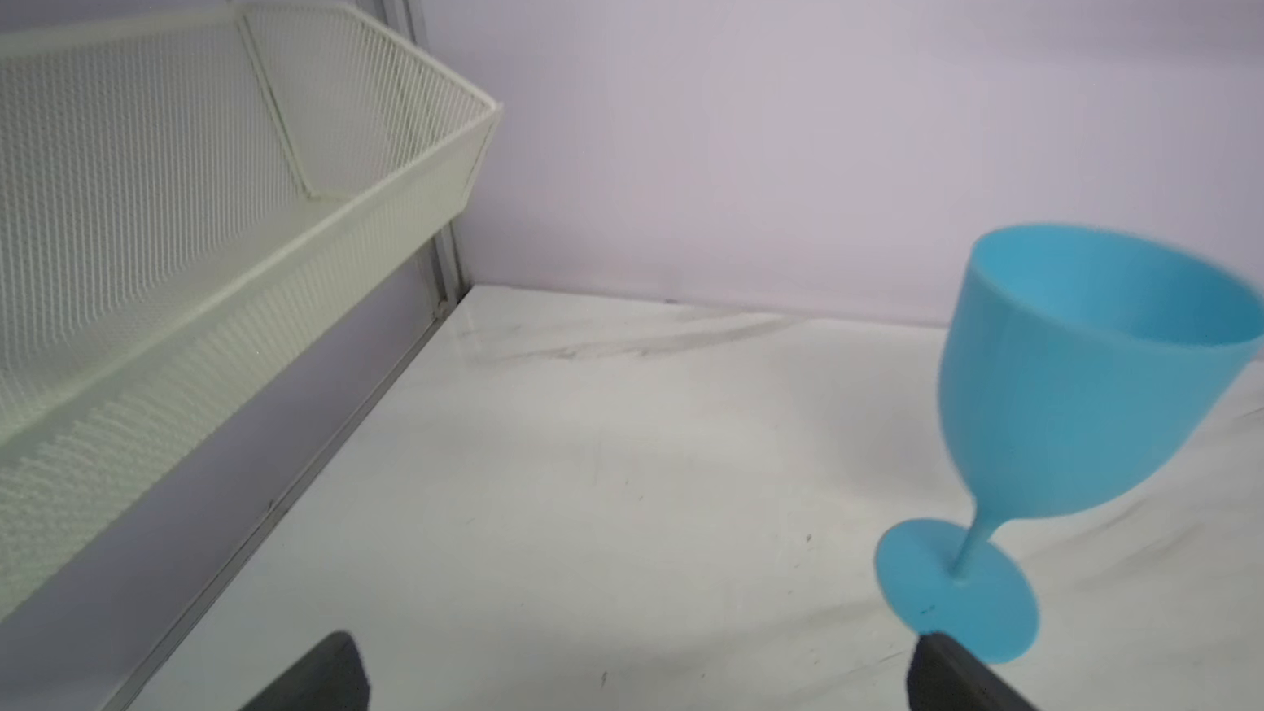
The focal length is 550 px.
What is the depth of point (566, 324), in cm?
48.8
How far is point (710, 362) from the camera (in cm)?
44.1
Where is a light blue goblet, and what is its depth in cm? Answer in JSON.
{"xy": [1105, 335], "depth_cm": 15.9}
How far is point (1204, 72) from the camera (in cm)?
36.5
